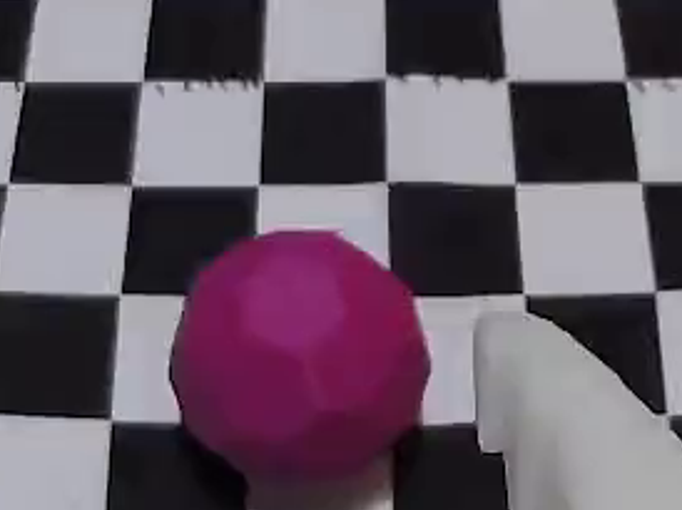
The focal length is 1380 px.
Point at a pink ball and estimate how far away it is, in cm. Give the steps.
Position in the image: (299, 366)
Opposite edges: (172, 357), (426, 357)
Apparent size = 426 - 172 = 254 px
Physical size: about 3.2 cm
Distance = focal length * physical size / apparent size = 1380 * 3.2 / 254 = 17.4 cm
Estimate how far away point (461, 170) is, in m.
0.216
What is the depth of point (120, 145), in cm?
21.7
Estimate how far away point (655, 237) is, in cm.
20.8
